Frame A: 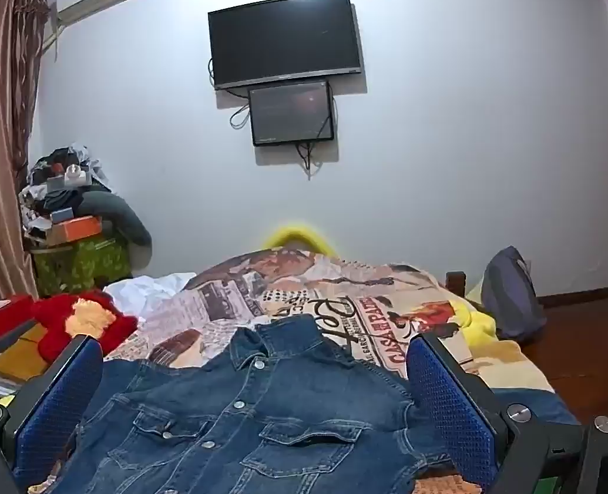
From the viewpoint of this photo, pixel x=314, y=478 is 0.3 m away.
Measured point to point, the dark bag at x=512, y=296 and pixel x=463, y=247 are 0.4 m apart.
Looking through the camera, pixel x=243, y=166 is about 1.8 m away.
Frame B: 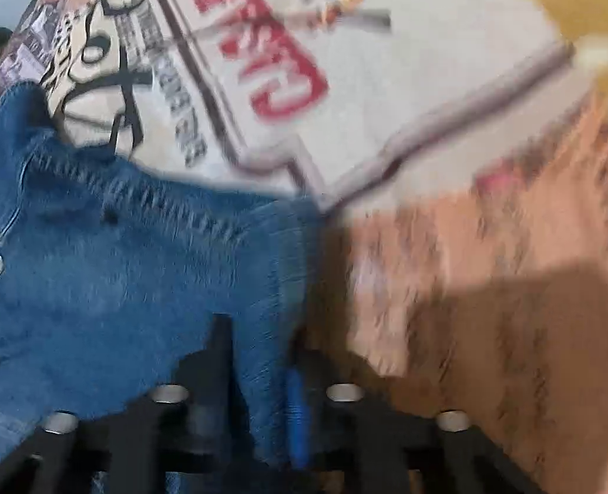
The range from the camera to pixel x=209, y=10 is 0.2 m.
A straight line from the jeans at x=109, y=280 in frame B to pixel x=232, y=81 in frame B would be 0.1 m long.
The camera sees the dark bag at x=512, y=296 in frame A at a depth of 1.5 m.
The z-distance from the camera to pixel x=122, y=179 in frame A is 1.9 m.
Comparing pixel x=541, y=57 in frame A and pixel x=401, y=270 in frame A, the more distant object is pixel x=541, y=57 in frame A.
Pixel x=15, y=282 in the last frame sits 0.2 m from the camera.
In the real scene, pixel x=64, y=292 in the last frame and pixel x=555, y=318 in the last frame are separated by 0.2 m, point to point.
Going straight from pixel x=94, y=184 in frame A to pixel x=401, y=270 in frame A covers 1.7 m.
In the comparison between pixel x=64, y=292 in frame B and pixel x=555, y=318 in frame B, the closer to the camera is pixel x=555, y=318 in frame B.
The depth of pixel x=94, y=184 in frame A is 1.8 m.
